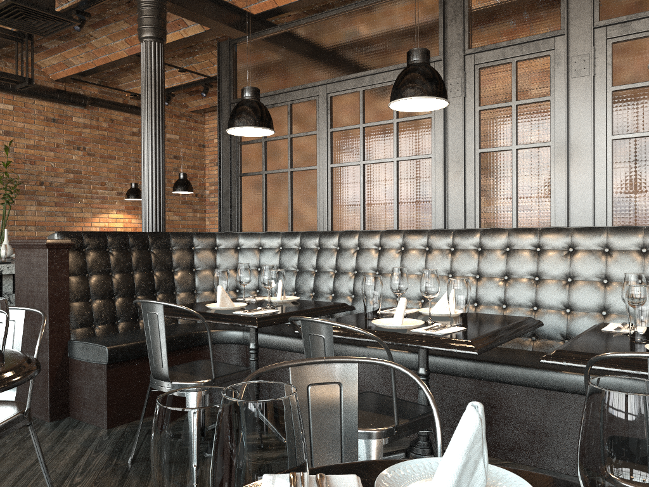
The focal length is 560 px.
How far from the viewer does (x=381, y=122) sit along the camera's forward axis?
4.46 metres

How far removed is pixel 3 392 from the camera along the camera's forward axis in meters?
2.43

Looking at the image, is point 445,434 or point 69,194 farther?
point 69,194

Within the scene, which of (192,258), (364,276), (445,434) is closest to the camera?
(364,276)

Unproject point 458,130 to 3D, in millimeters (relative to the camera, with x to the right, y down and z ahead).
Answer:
(975, -818, 4087)

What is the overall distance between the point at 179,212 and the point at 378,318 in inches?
314

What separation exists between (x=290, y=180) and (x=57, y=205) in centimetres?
488

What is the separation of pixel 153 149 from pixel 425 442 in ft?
11.2

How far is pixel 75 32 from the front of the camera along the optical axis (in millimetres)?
6867

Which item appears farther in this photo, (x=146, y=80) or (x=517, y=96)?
(x=146, y=80)

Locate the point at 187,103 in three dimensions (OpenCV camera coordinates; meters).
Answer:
(-2.46, -2.51, 10.07)

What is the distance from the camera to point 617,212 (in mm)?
3486

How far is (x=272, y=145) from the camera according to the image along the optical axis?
16.9 ft

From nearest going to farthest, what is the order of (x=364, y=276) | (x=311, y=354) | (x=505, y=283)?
(x=311, y=354) → (x=364, y=276) → (x=505, y=283)

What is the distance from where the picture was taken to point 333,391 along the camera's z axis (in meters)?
1.36

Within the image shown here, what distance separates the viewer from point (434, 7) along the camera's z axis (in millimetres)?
4198

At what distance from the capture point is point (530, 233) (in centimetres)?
336

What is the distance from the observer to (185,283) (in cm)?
440

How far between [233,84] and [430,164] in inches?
89.3

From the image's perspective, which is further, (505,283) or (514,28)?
(514,28)

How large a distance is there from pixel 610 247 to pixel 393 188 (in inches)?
67.7

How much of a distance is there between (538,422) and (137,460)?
205 cm

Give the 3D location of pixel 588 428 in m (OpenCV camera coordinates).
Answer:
(0.25, 0.18, 0.54)
